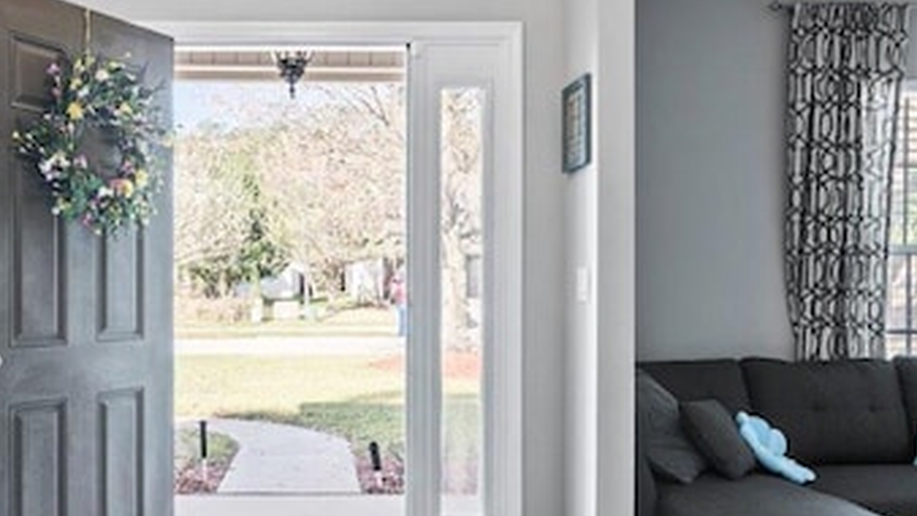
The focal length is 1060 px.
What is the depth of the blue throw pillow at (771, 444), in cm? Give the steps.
Endpoints: (740, 411), (800, 485)
Physical span: about 38.2 cm
Span in the image = sqrt((800 - 740)^2 + (485 - 411)^2) = 95 px
Distance from the camera = focal length * physical span / span in the image = 1060 * 38.2 / 95 = 426.2 cm
